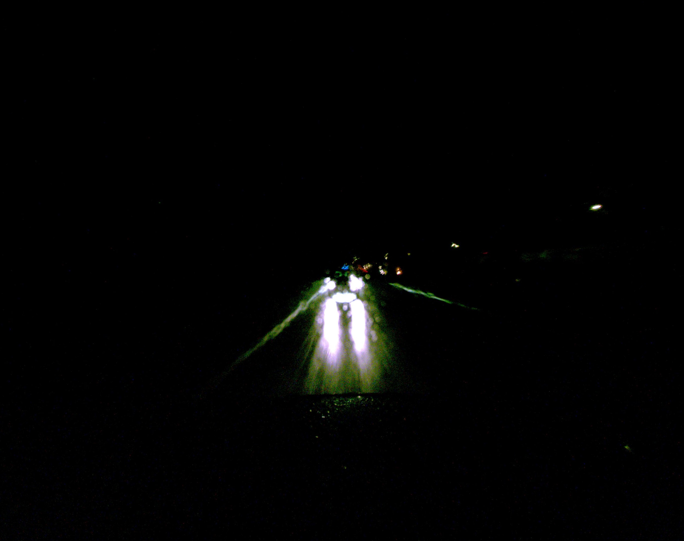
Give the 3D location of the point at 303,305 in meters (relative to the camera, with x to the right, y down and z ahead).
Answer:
(-1.80, 1.46, 10.95)

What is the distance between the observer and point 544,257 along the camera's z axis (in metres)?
20.2

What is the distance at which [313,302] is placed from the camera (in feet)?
42.4

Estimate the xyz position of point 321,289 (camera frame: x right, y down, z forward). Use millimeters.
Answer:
(-1801, 1287, 19477)

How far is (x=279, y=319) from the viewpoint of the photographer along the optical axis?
7676 millimetres

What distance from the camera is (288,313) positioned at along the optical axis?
335 inches

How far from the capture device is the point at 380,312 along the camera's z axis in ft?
30.3

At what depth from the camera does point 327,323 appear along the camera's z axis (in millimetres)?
7669

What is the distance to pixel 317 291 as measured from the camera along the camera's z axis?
1703 cm

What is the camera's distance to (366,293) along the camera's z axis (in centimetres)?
1644

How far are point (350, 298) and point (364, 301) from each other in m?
0.81

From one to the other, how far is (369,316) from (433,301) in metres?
4.93

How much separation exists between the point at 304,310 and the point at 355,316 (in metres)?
2.34

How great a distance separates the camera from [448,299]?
12.0m

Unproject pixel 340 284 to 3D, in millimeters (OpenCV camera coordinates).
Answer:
(-182, 593, 12937)

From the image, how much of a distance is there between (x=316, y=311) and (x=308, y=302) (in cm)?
231
